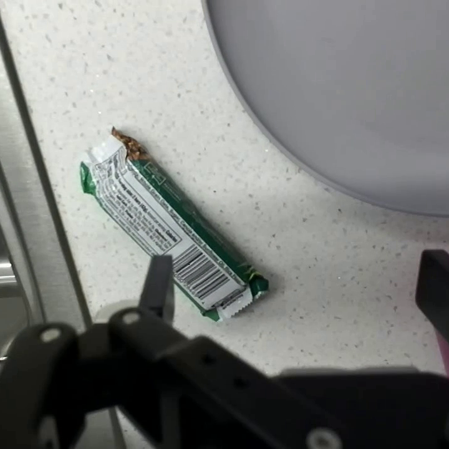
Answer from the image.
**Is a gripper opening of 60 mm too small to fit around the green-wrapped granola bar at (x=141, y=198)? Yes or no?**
No

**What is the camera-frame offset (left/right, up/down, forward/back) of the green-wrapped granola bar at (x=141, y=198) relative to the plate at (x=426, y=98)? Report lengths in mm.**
151 mm left, 50 mm down, 25 mm forward

